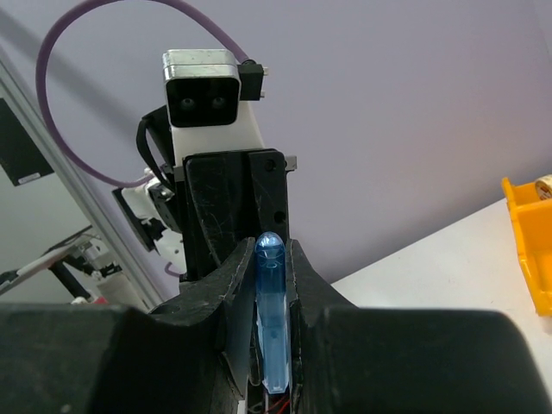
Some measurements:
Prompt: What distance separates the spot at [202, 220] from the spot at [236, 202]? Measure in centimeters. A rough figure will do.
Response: Best guess: 2 centimeters.

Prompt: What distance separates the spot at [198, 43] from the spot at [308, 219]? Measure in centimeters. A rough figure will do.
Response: Best guess: 42 centimeters.

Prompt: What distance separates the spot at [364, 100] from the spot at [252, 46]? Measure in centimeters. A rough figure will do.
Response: Best guess: 25 centimeters.

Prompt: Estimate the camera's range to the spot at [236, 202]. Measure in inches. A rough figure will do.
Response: Somewhere near 8 inches.

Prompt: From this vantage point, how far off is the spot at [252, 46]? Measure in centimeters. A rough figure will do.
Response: It's 67 centimeters away.

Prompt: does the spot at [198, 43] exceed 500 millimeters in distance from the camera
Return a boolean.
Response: True

